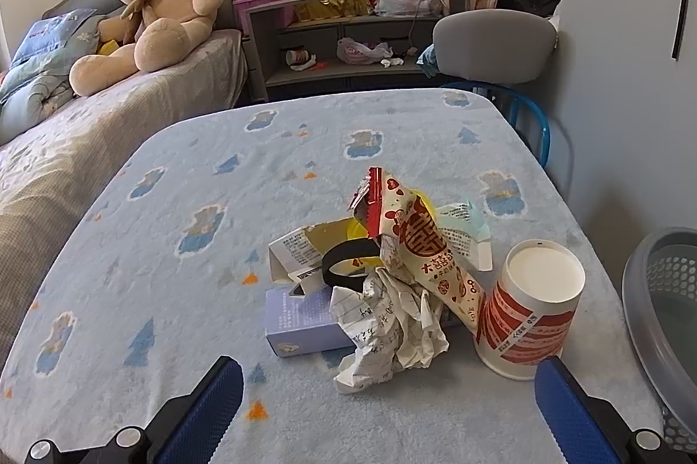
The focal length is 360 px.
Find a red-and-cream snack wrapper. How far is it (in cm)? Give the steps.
Location: (414, 251)
Opposite edges: (365, 177), (468, 328)
Span in pixels = sqrt((468 - 365)**2 + (328 - 177)**2) = 183 px
Physical span ~ 11.4 cm
Depth = focal length * physical span / span in pixels = 360 * 11.4 / 183 = 22.4 cm
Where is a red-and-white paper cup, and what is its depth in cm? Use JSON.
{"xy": [525, 317], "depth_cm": 20.3}
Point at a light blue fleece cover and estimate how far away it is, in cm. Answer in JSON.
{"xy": [447, 453], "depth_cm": 20.7}
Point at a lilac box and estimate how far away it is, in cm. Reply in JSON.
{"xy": [299, 323], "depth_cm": 24.5}
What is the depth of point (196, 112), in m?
0.999
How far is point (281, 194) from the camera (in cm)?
40.7
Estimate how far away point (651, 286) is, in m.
0.351
